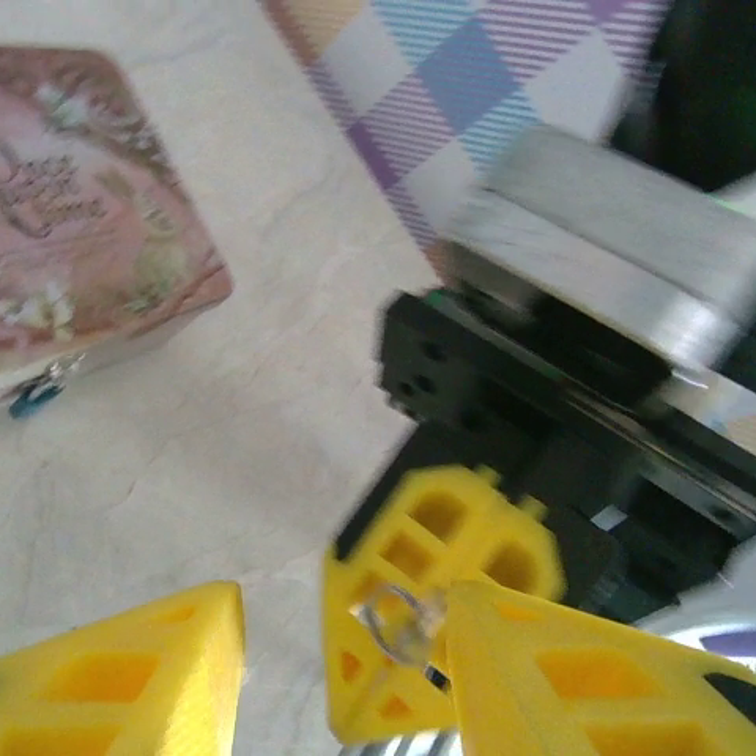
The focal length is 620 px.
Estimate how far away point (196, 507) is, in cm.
42.1
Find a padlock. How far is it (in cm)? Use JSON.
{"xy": [33, 394], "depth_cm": 33.1}
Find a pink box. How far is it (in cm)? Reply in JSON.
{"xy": [3, 222], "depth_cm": 31.1}
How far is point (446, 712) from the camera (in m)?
0.123
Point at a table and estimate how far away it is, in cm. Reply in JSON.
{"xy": [192, 504], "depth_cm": 42.1}
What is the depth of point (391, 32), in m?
0.680
